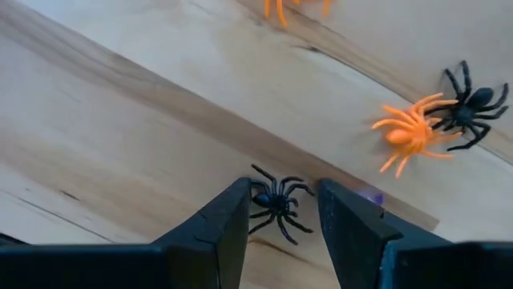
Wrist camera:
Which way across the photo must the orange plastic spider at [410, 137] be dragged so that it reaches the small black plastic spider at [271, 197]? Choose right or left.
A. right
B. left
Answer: B. left
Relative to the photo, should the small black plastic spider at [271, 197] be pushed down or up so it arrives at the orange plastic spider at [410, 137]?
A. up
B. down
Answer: A. up
